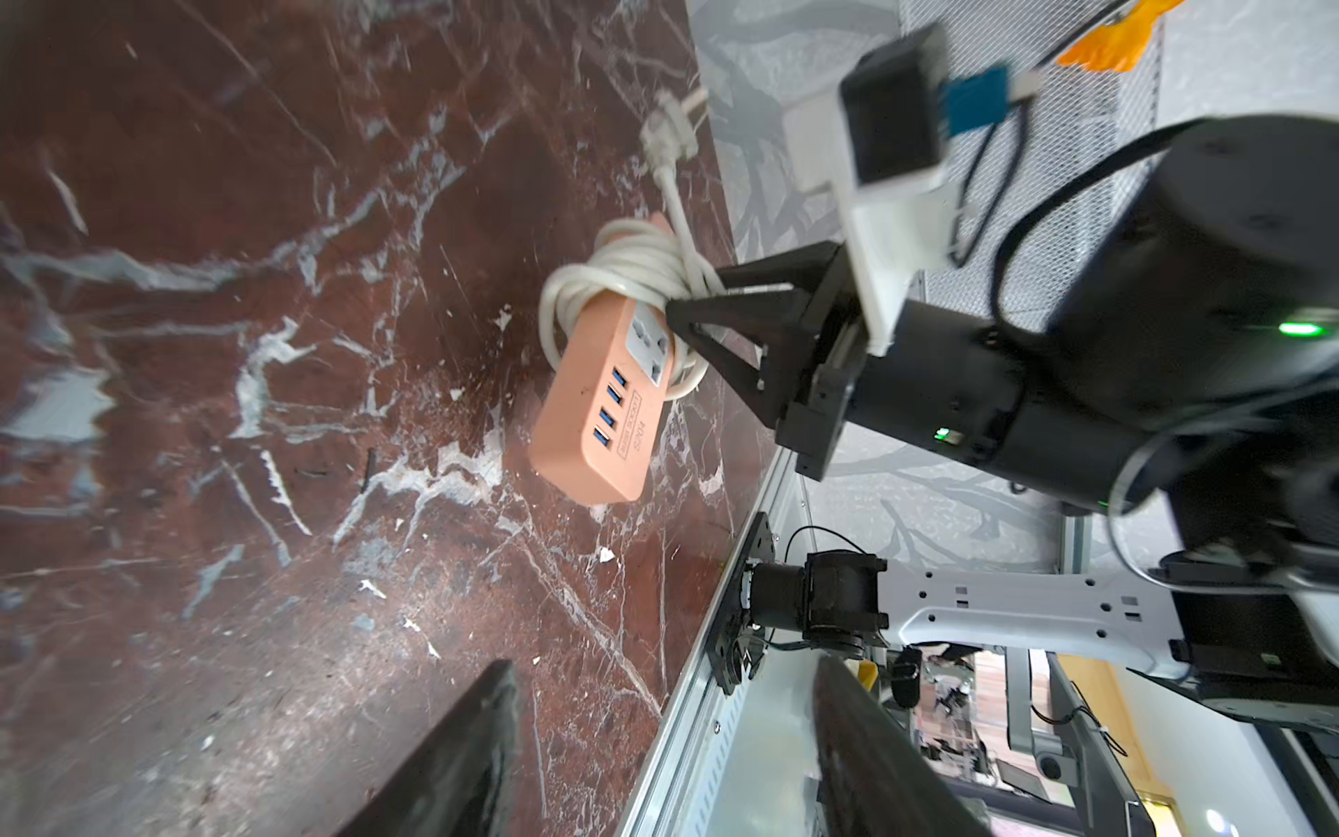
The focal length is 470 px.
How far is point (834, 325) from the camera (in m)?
0.196
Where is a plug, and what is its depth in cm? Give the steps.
Pixel: (593, 440)
Edge pixels: (576, 501), (631, 299)
Apparent size = sqrt((631 - 576)^2 + (501 - 299)^2) = 209 px
True size ≈ 9.7 cm
Depth = focal length * true size / apparent size = 470 * 9.7 / 209 = 21.8 cm
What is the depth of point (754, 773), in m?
0.530
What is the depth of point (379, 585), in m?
0.192
